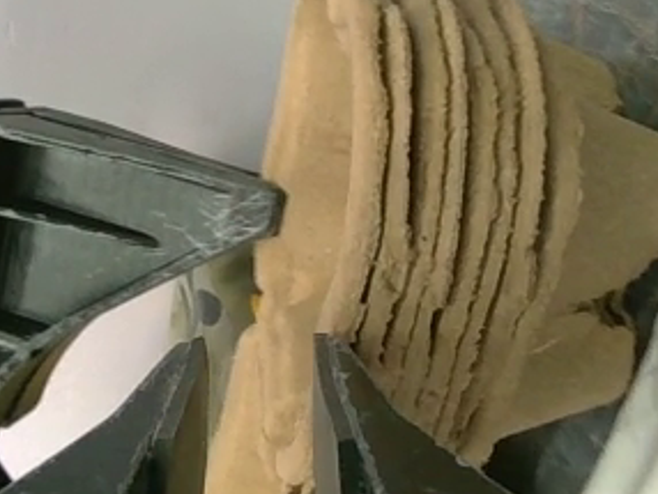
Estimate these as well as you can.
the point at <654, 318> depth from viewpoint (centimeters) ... 19.9
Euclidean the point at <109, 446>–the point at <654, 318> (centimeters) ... 14.0
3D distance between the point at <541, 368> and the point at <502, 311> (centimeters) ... 3.3
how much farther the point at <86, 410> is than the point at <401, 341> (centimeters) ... 47.4
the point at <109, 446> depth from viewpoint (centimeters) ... 9.5
